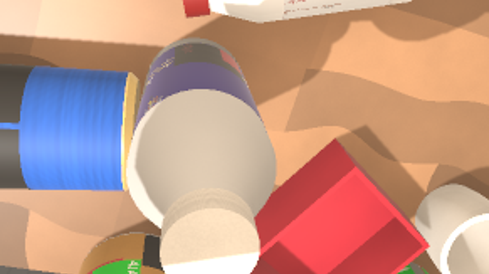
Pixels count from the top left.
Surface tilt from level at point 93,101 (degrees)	47
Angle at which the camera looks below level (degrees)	67
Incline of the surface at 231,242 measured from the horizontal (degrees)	0
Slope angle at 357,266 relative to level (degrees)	90
